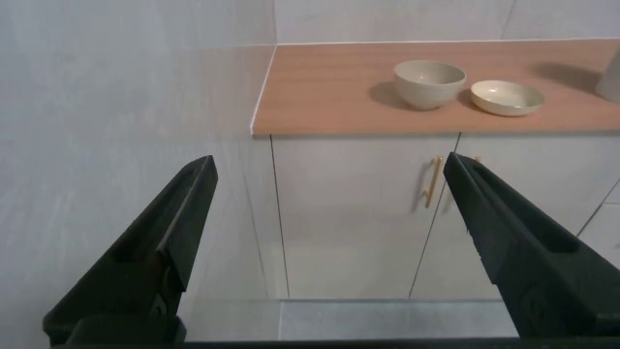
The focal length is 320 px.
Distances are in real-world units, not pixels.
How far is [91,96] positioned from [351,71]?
74.0cm

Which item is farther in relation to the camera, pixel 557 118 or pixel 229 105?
pixel 557 118

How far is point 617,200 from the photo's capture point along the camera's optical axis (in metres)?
0.77

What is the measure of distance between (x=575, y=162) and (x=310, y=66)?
67.9cm

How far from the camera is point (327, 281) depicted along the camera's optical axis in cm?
96.8

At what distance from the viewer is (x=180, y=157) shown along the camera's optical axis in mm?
307

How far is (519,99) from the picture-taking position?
68.8 centimetres

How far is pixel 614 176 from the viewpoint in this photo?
725mm

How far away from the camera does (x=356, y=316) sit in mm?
1108

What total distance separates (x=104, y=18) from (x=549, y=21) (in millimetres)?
1319

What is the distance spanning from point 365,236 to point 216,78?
0.58 m

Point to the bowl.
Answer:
(429,82)

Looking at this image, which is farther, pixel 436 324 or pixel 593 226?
pixel 436 324

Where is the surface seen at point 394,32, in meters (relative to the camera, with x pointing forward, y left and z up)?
(1.050, -0.287, 0.489)

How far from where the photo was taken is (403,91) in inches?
25.24

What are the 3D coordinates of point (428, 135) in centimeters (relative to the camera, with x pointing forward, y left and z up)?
(63.8, -24.2, 8.8)

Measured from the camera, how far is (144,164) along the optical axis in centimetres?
24.3

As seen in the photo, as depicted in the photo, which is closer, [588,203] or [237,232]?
[237,232]
